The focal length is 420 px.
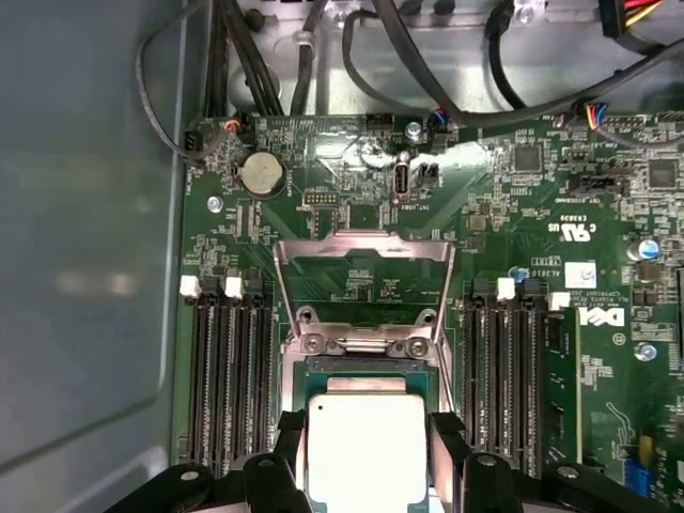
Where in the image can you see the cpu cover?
(363, 258)

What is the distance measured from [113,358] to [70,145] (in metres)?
0.078

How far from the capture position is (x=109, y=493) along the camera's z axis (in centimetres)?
16.0

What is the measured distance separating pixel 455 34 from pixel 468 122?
0.064 meters

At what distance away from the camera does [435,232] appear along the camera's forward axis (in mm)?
195

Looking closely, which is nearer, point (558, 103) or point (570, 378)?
point (570, 378)

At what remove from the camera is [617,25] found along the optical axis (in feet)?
0.529

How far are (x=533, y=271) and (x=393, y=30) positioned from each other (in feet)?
0.384

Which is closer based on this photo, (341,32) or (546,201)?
(546,201)

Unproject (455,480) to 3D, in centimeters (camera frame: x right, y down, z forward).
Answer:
(3.0, 5.8, 11.2)

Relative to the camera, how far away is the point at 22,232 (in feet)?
0.382

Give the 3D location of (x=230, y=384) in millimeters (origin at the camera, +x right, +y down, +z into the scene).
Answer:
(-52, 56, 195)

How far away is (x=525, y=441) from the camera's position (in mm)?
180

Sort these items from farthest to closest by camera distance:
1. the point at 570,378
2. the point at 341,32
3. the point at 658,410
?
the point at 341,32
the point at 658,410
the point at 570,378

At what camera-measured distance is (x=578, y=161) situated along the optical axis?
7.48 inches

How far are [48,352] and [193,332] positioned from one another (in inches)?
2.89

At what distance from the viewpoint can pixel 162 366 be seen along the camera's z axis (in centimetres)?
19.3

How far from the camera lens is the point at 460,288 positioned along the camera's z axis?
0.190m
